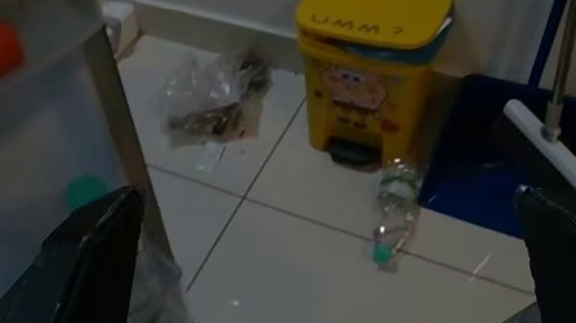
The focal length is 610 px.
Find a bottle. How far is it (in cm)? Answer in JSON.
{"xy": [398, 208], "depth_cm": 103.7}
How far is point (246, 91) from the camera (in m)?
1.224
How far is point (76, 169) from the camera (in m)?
0.454
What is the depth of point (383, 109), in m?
1.031
